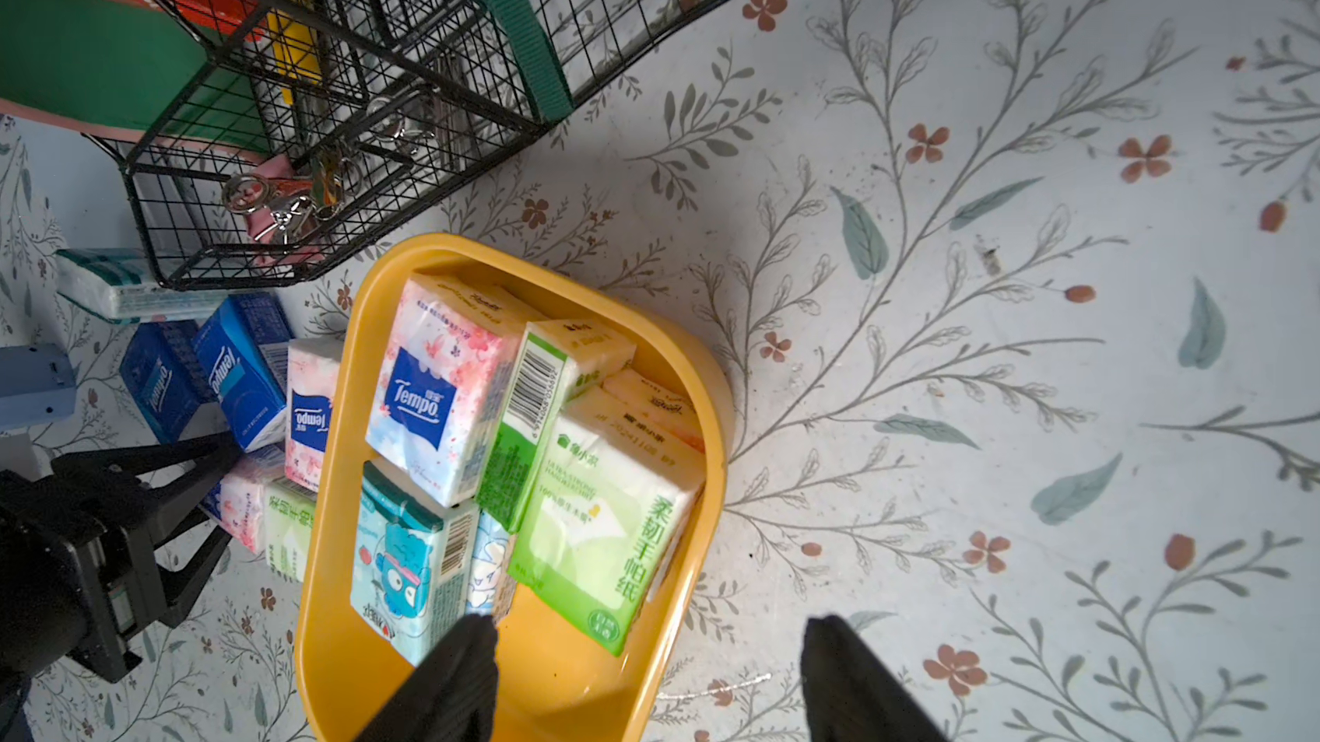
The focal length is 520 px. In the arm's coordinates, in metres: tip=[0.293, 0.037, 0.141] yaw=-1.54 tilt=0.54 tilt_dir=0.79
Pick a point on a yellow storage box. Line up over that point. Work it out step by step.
Yellow storage box: at (568, 685)
Where the gripper would land: (784, 445)
Error right in the picture ~ -0.107 m
Error up in the picture ~ -0.129 m
Picture right, in the arm's axes = (cos(yaw), sin(yaw)) = (cos(-1.54), sin(-1.54)) = (0.031, -1.000)
Picture up, in the arm's axes = (-sin(yaw), cos(yaw)) = (1.000, 0.031)
Move = error right * picture right + error up * picture up = -0.107 * (0.031, -1.000) + (-0.129) * (1.000, 0.031) = (-0.132, 0.103) m
Goal = tip + move = (0.293, 0.037) + (-0.132, 0.103) = (0.161, 0.140) m
Distance to move = sqrt((-0.132)**2 + 0.103**2) = 0.167 m
Lined up before moving (within 0.02 m)? 0.167 >= 0.02, so no
